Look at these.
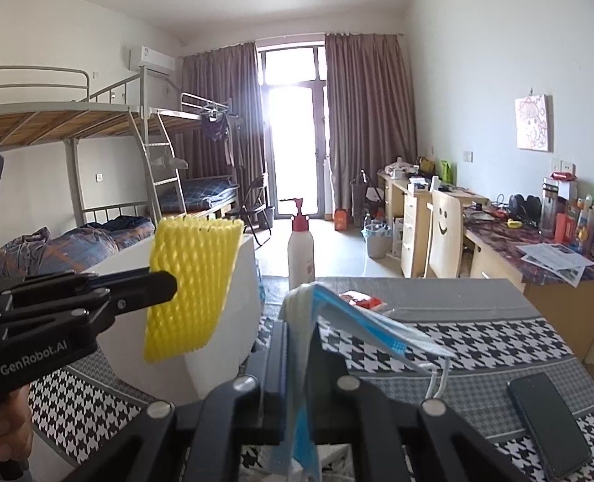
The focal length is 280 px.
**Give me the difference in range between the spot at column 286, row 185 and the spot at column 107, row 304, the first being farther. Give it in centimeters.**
390.7

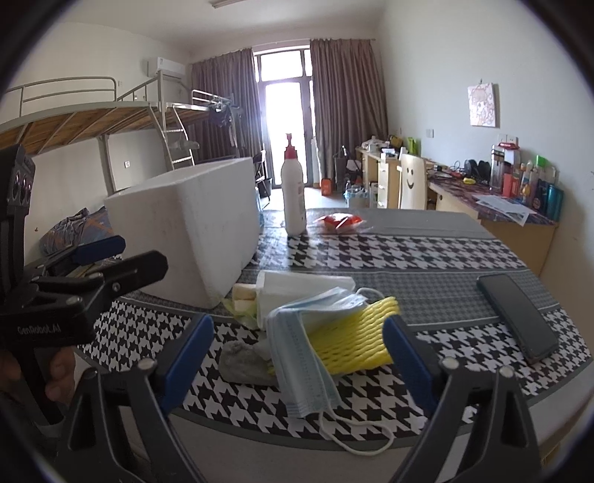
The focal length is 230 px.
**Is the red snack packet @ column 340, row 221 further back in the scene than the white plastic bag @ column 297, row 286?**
Yep

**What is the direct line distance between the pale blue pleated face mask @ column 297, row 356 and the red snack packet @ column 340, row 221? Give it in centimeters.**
33.0

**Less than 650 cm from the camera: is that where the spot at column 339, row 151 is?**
Yep

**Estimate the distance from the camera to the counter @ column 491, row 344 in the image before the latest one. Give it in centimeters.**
33.4

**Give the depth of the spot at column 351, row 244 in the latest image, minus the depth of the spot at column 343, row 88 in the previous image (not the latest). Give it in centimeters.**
-295.3

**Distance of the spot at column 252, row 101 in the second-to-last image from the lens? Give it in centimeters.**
355.0

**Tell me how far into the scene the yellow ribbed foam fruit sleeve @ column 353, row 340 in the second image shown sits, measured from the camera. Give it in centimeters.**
16.4

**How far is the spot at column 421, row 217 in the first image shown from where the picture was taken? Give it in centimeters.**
172.3

